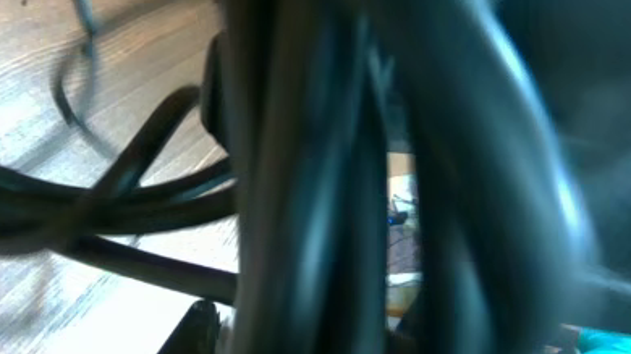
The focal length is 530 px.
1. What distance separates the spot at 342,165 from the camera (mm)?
about 60 millimetres
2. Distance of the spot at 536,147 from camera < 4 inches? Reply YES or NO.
YES
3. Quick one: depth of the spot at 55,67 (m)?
about 0.347 metres
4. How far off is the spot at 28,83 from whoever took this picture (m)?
about 0.325 metres
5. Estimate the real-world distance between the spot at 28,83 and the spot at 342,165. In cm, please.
about 33.4 centimetres
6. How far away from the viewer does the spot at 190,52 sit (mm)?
about 492 millimetres
